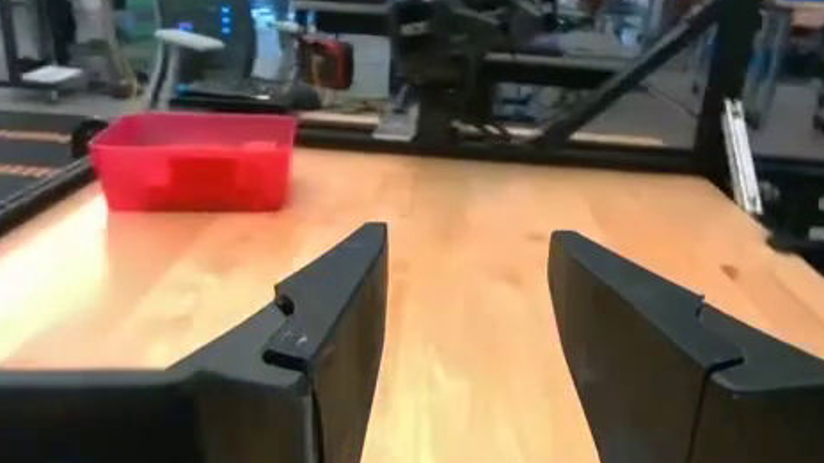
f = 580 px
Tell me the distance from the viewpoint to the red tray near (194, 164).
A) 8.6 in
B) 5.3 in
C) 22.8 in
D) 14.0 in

C

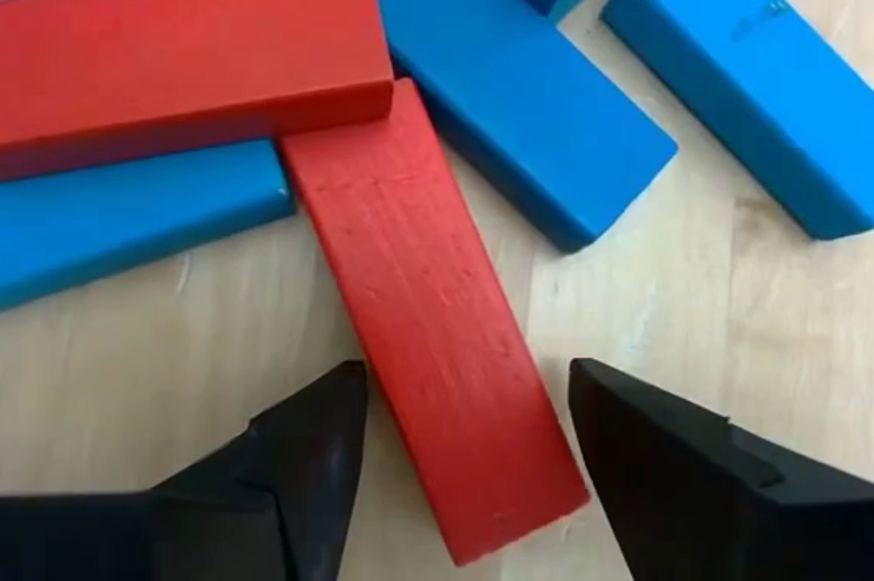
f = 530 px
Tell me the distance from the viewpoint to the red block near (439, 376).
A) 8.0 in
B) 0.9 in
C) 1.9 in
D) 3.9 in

D

